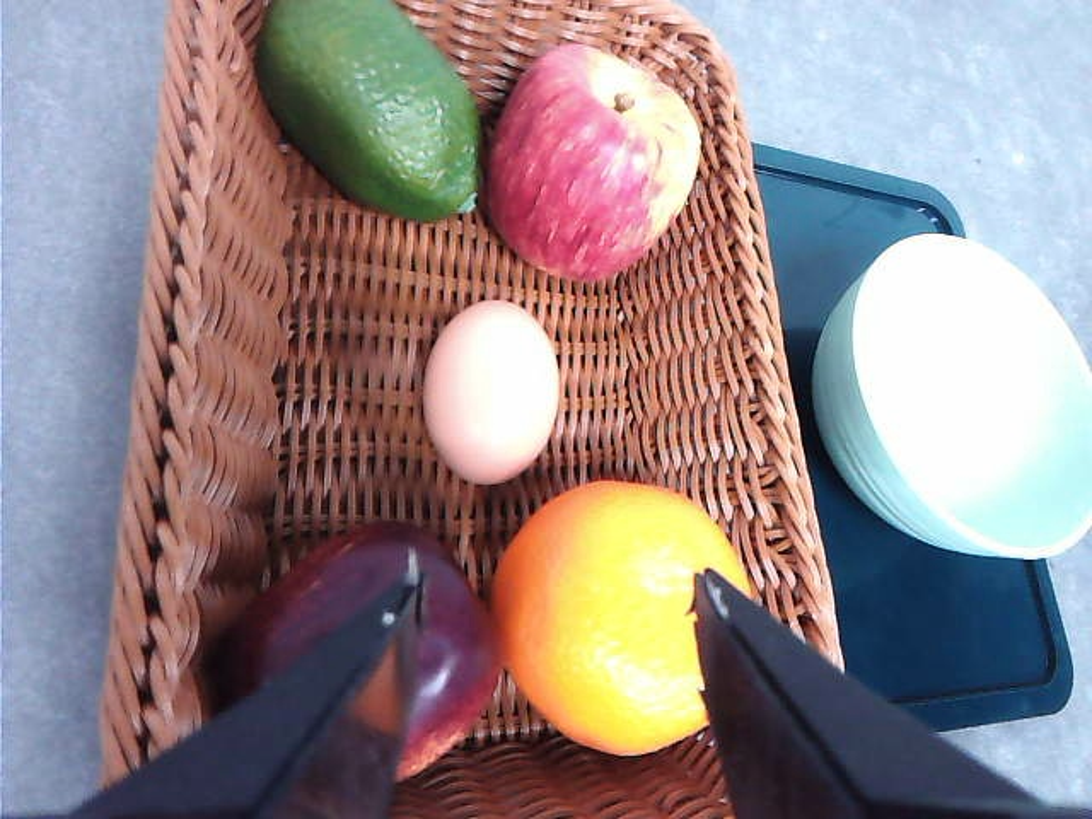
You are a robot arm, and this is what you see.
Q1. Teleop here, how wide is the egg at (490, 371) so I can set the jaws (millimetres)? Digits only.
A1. 43

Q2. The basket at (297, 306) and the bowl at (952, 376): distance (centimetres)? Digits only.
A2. 29.4

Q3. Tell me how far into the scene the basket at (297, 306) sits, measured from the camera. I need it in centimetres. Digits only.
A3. 26.1

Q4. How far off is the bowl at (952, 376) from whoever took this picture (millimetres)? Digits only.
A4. 369

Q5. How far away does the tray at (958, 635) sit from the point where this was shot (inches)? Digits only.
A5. 13.7

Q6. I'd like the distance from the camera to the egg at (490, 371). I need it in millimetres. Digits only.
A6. 239

